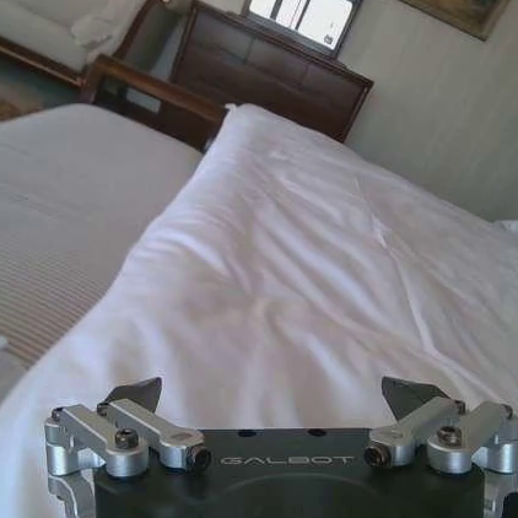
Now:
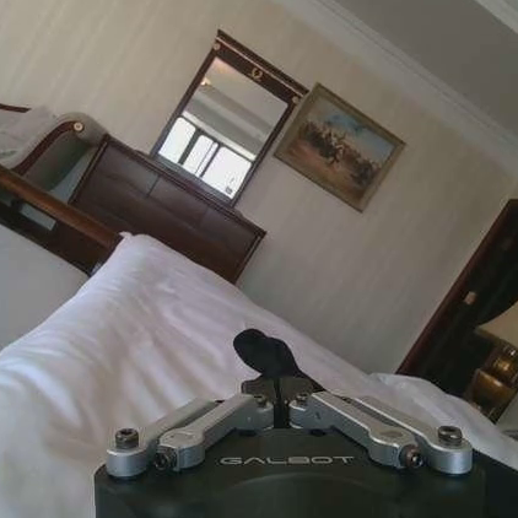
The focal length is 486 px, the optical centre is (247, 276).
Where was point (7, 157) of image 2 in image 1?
[106, 44]
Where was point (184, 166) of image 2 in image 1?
[278, 20]
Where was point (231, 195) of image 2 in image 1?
[331, 45]
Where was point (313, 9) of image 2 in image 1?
out of view
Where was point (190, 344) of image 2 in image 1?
[308, 205]
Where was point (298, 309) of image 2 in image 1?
[413, 162]
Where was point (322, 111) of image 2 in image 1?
out of view
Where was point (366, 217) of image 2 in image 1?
[490, 46]
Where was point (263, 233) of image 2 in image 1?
[370, 84]
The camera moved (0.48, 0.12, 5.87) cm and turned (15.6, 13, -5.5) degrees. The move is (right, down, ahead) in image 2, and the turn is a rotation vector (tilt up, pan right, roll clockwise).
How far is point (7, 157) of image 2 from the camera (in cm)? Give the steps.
Same point in image 1: (106, 44)
Lens distortion: small
Without the rotation = (106, 44) rotated by (-15.6, -13, 5.5) degrees = (13, 161)
Parallax in x = 13 - 7 = 6 px, too small to triangulate
Estimated depth: about 265.7 cm
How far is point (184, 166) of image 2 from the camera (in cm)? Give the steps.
Same point in image 1: (278, 20)
Lens distortion: small
Without the rotation = (278, 20) rotated by (-15.6, -13, 5.5) degrees = (185, 169)
Parallax in y = 169 - 166 = 3 px, too small to triangulate
Estimated depth: about 343.0 cm
